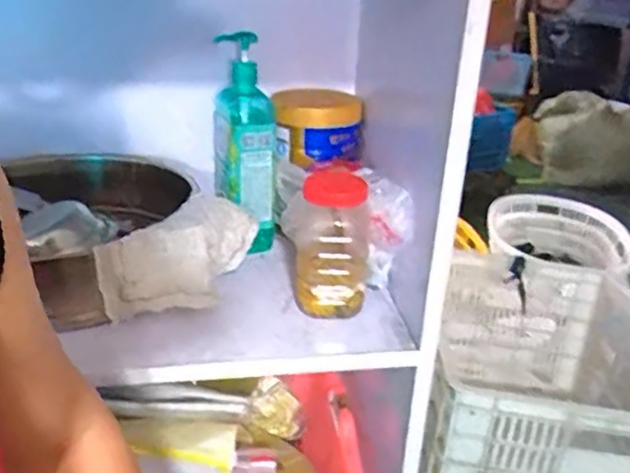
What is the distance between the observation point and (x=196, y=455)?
2.682 ft

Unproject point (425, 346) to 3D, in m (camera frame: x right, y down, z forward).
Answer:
(0.119, 0.119, 0.677)

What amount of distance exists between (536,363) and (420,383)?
872 mm

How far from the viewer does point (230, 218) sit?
75.4cm

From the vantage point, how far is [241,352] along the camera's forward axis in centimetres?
66.5

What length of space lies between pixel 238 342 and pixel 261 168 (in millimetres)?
252

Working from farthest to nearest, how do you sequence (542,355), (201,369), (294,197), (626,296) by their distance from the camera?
(542,355) → (626,296) → (294,197) → (201,369)

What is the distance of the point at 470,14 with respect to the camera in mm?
559

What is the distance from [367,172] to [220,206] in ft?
0.599

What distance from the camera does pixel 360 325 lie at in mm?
722

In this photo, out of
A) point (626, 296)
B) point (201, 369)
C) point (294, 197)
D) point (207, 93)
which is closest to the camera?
point (201, 369)

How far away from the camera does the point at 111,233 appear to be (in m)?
0.819

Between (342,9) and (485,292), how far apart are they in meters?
0.780

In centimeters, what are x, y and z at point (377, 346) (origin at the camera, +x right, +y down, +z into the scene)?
(6.9, 12.1, 68.7)

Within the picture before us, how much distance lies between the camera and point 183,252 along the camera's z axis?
686 mm

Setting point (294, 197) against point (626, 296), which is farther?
point (626, 296)

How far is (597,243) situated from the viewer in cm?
251.6

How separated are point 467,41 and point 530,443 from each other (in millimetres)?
540

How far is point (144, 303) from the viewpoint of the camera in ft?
2.263

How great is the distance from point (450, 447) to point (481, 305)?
2.217ft

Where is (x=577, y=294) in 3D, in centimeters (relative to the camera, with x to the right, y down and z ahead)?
(57.3, 12.6, 136.3)

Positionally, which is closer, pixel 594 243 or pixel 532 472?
pixel 532 472

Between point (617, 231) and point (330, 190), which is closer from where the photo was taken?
point (330, 190)
